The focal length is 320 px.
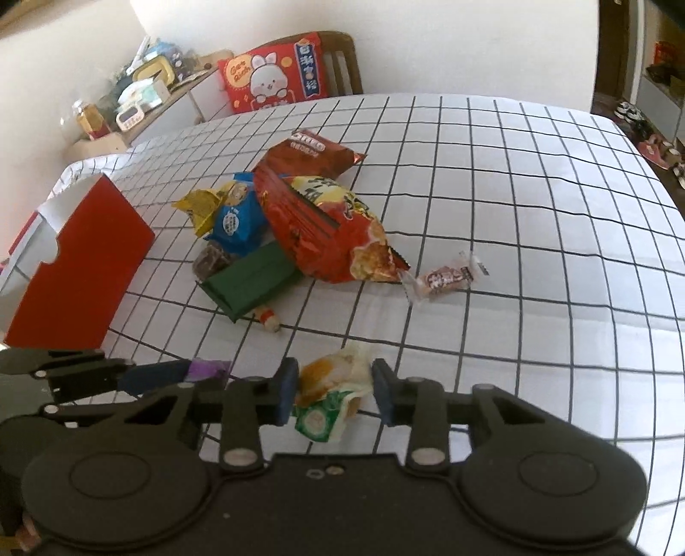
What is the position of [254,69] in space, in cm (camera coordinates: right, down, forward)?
(-26.2, -71.2, 81.1)

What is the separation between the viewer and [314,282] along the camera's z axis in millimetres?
242

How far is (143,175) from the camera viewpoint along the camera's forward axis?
473mm

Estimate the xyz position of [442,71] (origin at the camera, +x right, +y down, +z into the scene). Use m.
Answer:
(0.344, -0.718, 0.808)

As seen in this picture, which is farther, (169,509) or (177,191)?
(177,191)

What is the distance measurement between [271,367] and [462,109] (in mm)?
375

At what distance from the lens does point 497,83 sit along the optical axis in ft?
2.54

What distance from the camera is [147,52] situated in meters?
0.76

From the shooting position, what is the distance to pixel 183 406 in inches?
2.90

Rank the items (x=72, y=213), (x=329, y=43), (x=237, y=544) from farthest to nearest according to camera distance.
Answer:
(x=329, y=43)
(x=72, y=213)
(x=237, y=544)

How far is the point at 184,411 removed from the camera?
0.233 ft

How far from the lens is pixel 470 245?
0.23 m

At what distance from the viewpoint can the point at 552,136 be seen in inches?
10.89

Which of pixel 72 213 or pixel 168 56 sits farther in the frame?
pixel 168 56

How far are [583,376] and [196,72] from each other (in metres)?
1.25

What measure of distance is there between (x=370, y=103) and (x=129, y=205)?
1.128 feet

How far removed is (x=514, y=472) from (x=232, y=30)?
129.2cm

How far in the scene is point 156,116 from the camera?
0.67 meters

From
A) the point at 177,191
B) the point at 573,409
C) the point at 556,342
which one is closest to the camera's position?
the point at 573,409

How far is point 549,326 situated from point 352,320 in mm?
135

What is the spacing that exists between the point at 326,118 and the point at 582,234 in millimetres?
348

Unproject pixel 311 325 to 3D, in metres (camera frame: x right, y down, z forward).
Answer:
(-0.017, 0.023, 0.222)

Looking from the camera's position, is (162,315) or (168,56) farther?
(168,56)
